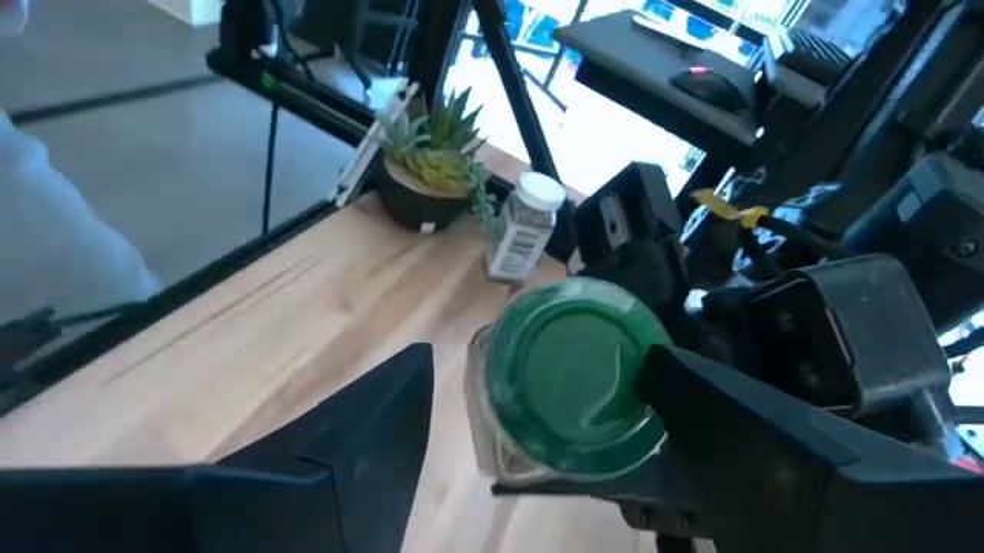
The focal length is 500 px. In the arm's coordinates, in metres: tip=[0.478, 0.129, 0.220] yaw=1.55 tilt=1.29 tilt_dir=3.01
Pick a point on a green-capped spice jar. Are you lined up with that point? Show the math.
Green-capped spice jar: at (561, 420)
Spot straight below the gripper: (536, 382)
Offset right in the image: about 0.007 m
Offset up in the image: about -0.007 m
Image right, in the arm's axes = (cos(yaw), sin(yaw)) = (cos(1.55), sin(1.55)) = (0.021, 1.000)
Image up, in the arm's axes = (-sin(yaw), cos(yaw)) = (-1.000, 0.021)
Move = offset right * image right + offset up * image up = 0.007 * (0.021, 1.000) + (-0.007) * (-1.000, 0.021) = (0.007, 0.007) m
Target = tip + move = (0.478, 0.129) + (0.007, 0.007) = (0.485, 0.136) m
Distance to move = sqrt(0.007^2 + 0.007^2) = 0.010 m
Lined up (within 0.02 m)? 0.010 < 0.02, so yes
